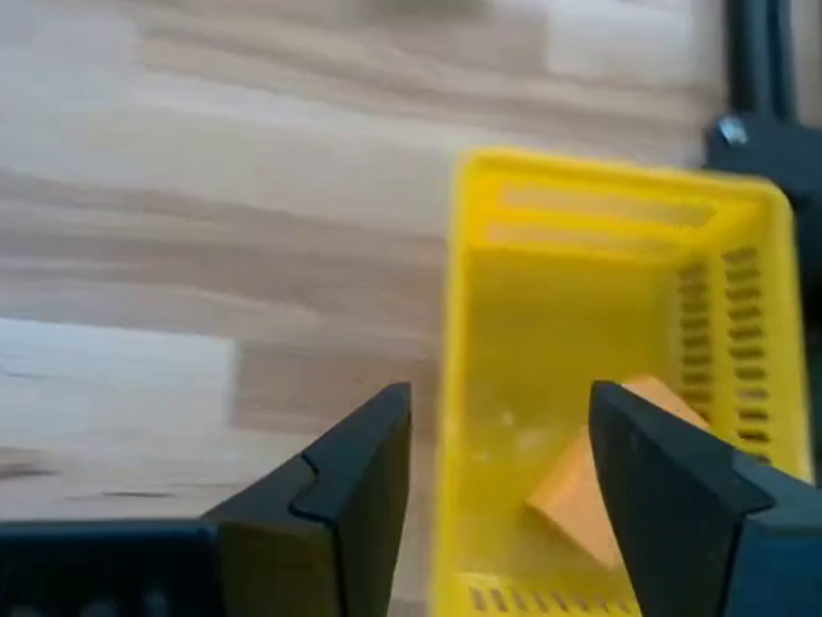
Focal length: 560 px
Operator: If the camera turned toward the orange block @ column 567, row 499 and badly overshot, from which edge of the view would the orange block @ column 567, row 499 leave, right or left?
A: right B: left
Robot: B: left
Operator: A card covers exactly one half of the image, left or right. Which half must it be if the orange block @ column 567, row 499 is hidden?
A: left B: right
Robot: B: right
